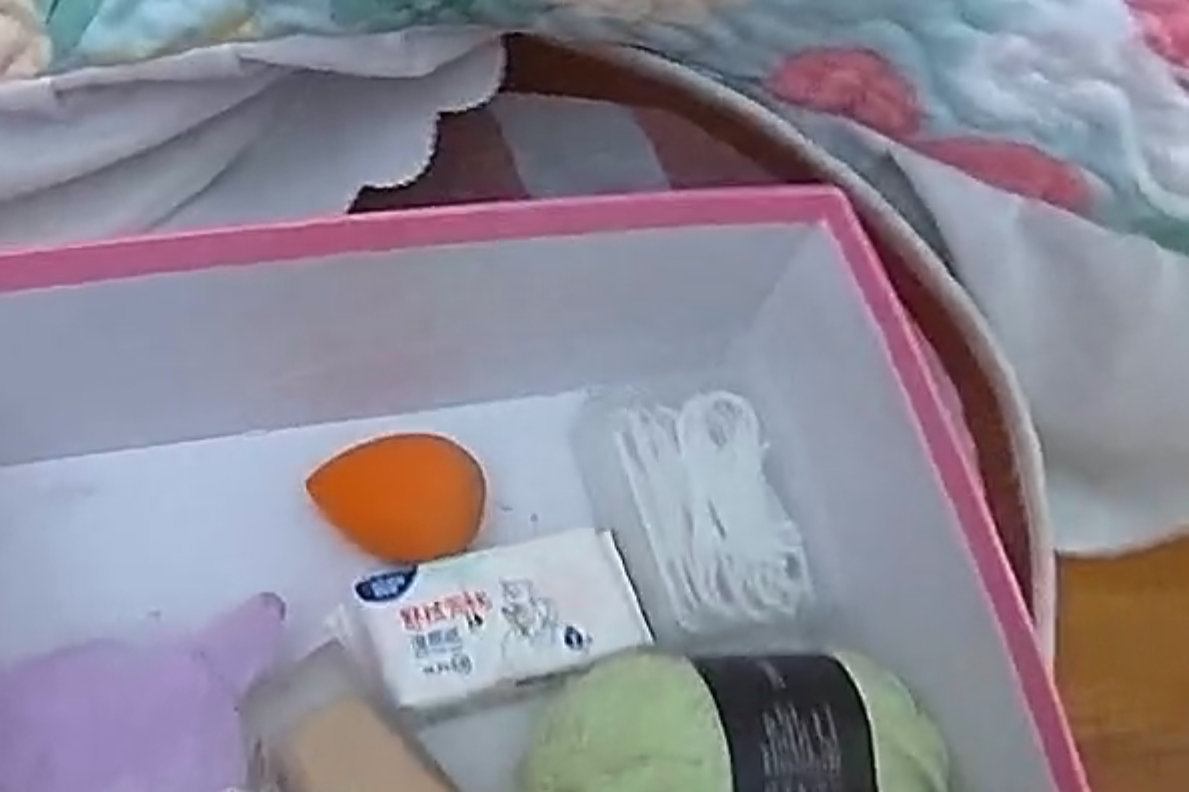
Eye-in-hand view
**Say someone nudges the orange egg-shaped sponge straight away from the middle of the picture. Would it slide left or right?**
left

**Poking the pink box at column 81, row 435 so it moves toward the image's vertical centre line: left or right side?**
left

